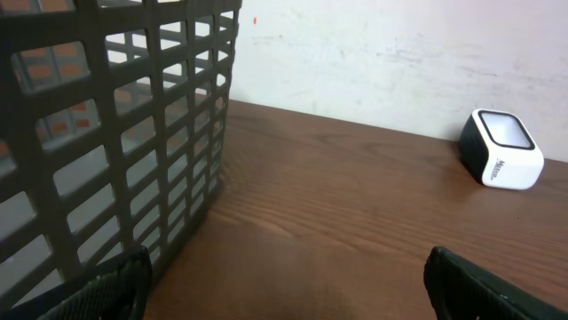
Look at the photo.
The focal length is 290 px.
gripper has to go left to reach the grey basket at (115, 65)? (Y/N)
Y
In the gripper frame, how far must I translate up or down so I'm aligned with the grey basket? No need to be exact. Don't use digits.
Six centimetres up
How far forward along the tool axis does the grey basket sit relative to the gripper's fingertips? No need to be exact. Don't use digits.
Six centimetres
